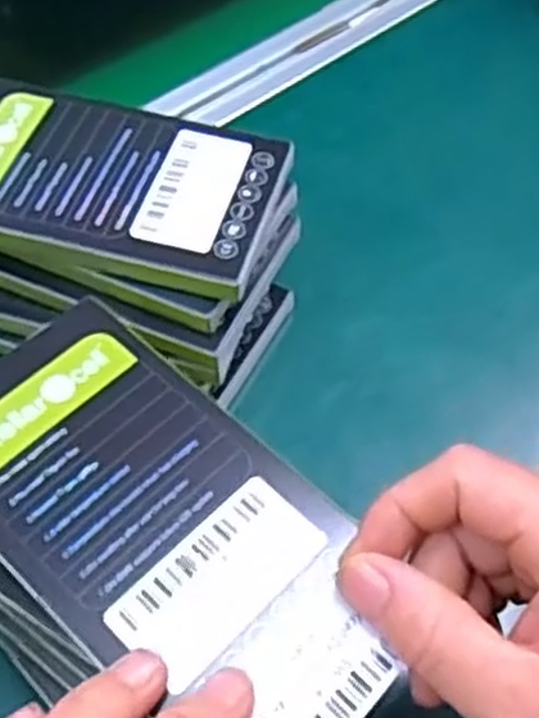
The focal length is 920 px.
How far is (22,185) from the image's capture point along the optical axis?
1.146 ft

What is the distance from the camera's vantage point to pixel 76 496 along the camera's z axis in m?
0.278

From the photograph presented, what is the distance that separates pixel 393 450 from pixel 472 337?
0.076 metres

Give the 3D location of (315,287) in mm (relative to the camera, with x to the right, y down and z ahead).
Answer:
(22, -35, 441)

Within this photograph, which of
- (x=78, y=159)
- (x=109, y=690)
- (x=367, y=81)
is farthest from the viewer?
(x=367, y=81)

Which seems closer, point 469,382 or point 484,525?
point 484,525

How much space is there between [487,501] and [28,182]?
0.699 ft

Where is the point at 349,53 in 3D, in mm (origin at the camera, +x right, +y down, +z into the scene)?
(48, -183, 539)

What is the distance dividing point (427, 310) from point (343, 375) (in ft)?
0.181

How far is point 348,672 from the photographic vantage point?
251 millimetres

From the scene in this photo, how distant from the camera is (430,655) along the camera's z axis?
0.233 meters

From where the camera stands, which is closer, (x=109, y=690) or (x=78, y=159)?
(x=109, y=690)

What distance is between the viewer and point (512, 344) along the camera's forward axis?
16.76 inches

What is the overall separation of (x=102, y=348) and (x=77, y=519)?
60 millimetres

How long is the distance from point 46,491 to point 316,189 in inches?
10.09

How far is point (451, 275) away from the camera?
0.446m

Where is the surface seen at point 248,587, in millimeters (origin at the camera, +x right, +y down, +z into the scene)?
(-6, 64, 262)

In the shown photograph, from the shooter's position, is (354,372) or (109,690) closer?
(109,690)

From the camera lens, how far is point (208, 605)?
0.260 m

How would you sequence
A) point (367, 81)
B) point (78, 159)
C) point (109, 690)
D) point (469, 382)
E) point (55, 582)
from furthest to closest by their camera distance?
point (367, 81) → point (469, 382) → point (78, 159) → point (55, 582) → point (109, 690)

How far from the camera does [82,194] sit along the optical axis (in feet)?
1.143

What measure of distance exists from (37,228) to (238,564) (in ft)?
0.492

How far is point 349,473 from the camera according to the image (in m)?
0.380
